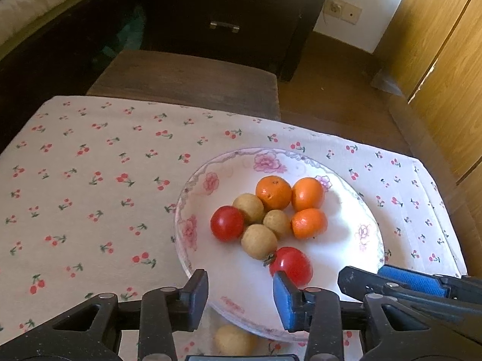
**0.016 m of clearance, enough for the red cherry tomato at 227,219? Write 1 for yes and 0 for no.**
0

**What distance separates the white flowered plate from the camera? [meters]**
0.217 m or so.

**What's the distance to the red cherry tomato at 227,219 from the camera position? [meters]**
0.222 m, roughly.

